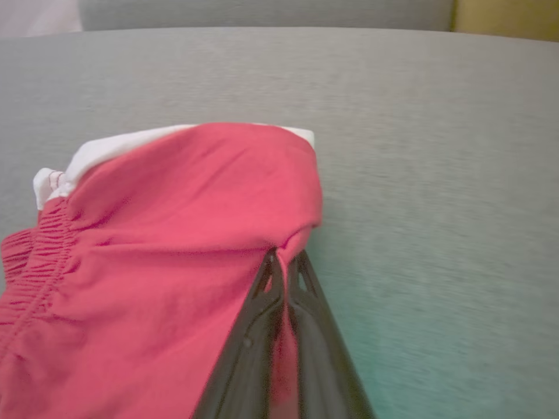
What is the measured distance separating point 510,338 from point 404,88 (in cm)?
17.7

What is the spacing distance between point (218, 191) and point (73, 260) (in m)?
0.09

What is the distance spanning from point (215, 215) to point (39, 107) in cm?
23.5

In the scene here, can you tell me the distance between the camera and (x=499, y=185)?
170 mm

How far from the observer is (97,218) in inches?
6.14

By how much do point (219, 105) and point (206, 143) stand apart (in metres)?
0.09

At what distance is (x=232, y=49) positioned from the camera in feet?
0.87

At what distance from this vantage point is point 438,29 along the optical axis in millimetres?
394

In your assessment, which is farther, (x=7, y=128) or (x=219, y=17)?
(x=219, y=17)

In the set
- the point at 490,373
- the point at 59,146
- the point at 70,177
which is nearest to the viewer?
the point at 490,373

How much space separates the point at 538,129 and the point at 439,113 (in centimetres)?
6.5

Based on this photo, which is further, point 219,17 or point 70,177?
point 219,17

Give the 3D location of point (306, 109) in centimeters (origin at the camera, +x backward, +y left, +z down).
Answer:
(-21.5, -2.0, -7.3)

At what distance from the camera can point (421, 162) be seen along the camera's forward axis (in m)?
0.18

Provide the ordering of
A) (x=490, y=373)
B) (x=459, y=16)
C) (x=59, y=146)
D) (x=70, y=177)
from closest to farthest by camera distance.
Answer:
(x=490, y=373), (x=70, y=177), (x=59, y=146), (x=459, y=16)

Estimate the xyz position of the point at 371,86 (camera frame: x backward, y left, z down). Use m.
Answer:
(-0.221, -0.069, -0.092)

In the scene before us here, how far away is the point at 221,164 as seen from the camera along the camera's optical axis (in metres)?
0.14

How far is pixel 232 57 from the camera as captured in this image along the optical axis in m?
0.26

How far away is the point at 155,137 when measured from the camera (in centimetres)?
15.0

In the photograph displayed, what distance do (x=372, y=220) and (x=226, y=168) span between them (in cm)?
8.7

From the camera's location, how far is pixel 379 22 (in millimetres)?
381

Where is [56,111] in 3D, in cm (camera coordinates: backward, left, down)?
(-24.9, 19.1, -8.4)

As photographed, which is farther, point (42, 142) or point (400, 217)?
point (42, 142)
